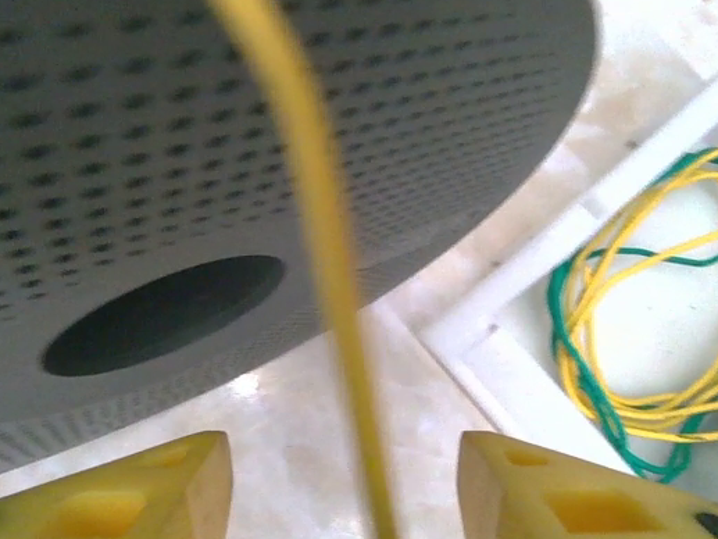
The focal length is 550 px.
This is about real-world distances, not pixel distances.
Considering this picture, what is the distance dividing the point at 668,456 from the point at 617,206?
116mm

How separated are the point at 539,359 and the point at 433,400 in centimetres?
4.6

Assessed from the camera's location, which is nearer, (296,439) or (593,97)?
(296,439)

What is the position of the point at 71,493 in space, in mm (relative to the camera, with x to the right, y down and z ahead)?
(-37, 29, 69)

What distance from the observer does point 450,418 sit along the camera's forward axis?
22.7 cm

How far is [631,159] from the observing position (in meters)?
0.17

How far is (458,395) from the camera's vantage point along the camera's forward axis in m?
0.23

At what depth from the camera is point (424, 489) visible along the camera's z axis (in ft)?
0.73

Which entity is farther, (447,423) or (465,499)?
(447,423)

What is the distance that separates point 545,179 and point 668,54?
9.7 cm

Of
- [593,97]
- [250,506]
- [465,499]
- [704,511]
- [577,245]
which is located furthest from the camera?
[593,97]

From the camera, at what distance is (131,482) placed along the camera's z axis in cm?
7.2

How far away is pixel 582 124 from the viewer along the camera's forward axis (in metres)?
0.26

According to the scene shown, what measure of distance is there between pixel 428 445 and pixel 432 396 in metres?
0.02

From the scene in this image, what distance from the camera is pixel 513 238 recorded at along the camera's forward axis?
245 mm

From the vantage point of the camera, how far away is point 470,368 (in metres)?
0.20

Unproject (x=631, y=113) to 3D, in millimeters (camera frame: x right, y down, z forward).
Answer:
(131, -75, 262)
